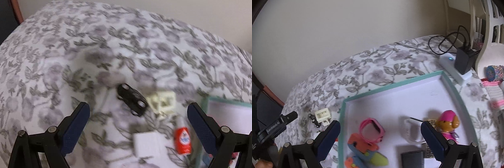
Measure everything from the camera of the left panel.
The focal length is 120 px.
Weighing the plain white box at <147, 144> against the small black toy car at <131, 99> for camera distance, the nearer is the plain white box.
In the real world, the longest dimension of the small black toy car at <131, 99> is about 0.07m.
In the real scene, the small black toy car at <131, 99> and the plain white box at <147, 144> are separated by 0.08m, point to point.
